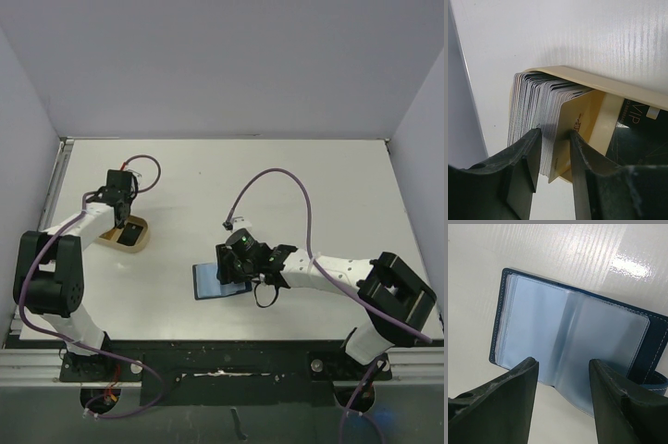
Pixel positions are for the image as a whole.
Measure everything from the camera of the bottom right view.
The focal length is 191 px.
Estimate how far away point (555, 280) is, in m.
0.179
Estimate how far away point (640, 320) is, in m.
0.152
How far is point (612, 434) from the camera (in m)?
0.081
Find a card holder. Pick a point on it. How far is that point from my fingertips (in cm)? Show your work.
Where the fingertips would meet: at (565, 363), depth ≈ 14.9 cm
Card holder: at (572, 335), depth ≈ 17.3 cm
Ahead = object depth - fingertip depth = 17.3 - 14.9 = 2.4 cm
Right of the fingertips ≈ 0.6 cm
Down from the fingertips ≈ -2.3 cm
Distance = √(ahead² + right² + down²) = √(2.4² + 0.6² + (-2.3)²) = 3.4 cm
